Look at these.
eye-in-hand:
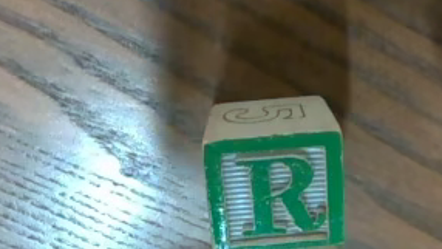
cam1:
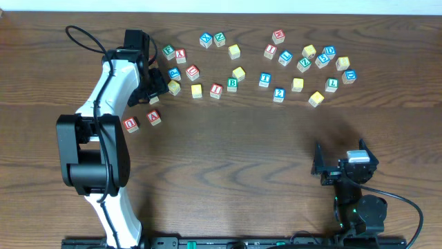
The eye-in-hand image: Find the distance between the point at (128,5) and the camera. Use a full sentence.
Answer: From the lens, the point at (128,5) is about 5.1in away.
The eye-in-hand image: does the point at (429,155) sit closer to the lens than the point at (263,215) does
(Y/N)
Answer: N.
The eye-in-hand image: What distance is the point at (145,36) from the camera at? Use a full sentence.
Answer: The camera sees the point at (145,36) at a depth of 5.2in.
